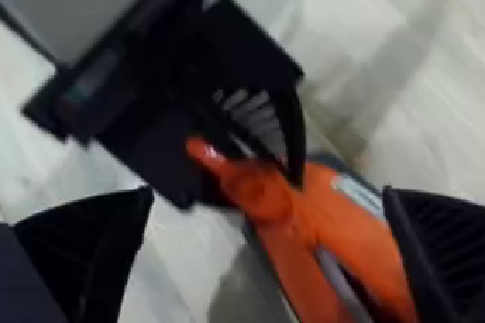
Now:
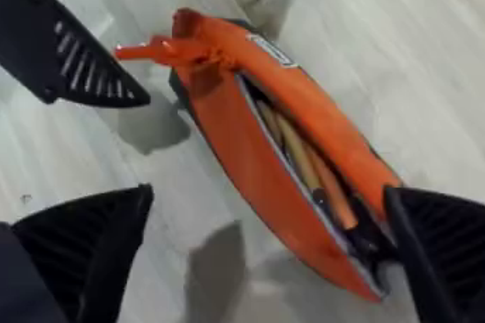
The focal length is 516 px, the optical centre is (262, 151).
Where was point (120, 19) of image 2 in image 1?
hidden
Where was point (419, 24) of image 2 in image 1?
out of view
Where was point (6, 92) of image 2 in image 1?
hidden
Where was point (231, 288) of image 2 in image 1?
out of view
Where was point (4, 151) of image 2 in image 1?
hidden
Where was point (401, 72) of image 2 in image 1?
out of view
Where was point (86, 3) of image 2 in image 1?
hidden
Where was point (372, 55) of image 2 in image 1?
out of view
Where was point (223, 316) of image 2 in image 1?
out of view
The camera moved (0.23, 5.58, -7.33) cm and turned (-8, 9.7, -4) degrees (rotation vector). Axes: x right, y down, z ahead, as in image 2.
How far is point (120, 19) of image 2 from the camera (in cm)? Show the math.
Same point in image 1: hidden, so can't triangulate
Estimated depth ≈ 42.0 cm
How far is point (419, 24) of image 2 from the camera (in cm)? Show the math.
Same point in image 1: out of view, so can't triangulate
Estimated depth ≈ 39.9 cm
